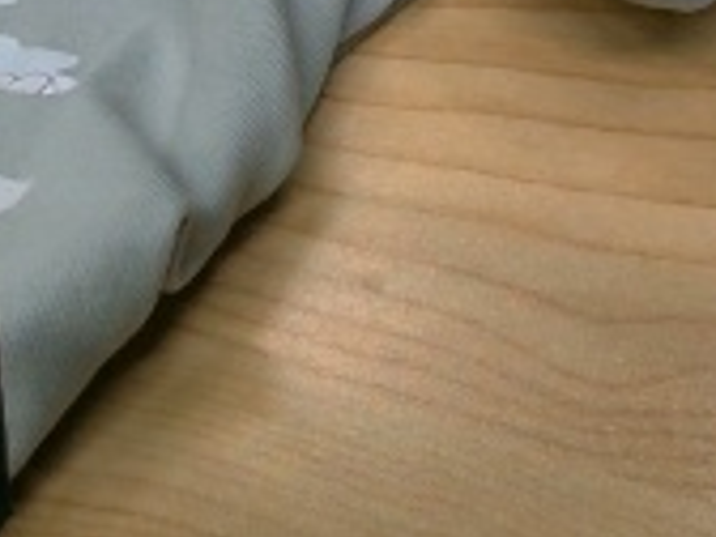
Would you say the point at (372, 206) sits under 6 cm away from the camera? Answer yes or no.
No.

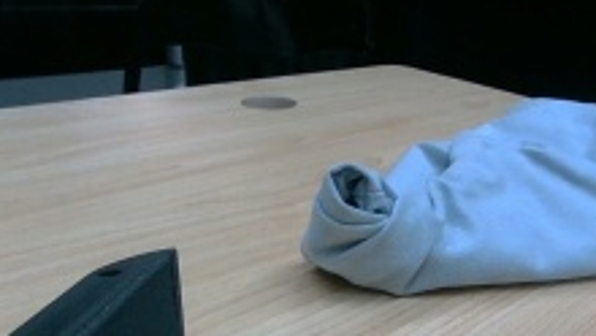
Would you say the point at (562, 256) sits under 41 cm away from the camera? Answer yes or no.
Yes.

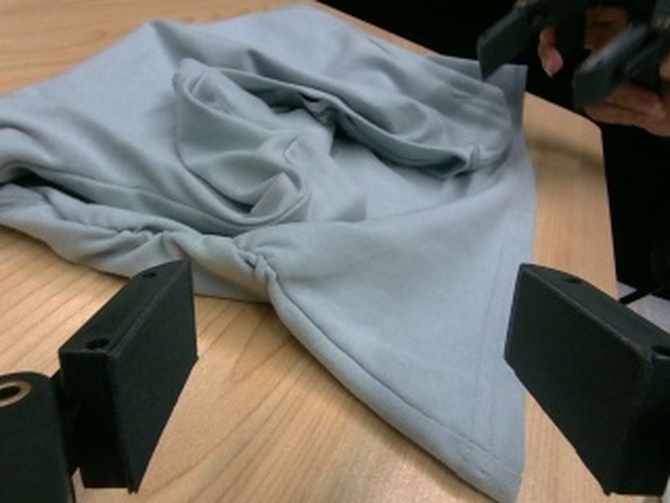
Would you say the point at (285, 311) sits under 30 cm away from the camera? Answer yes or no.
Yes.

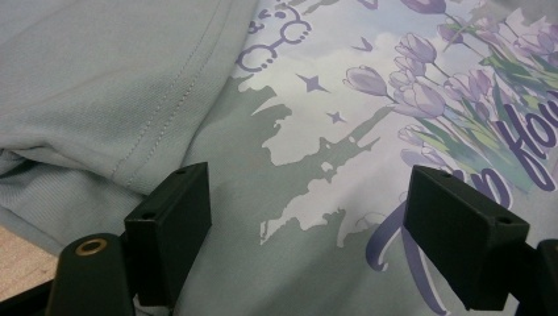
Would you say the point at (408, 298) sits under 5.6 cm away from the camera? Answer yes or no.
No.

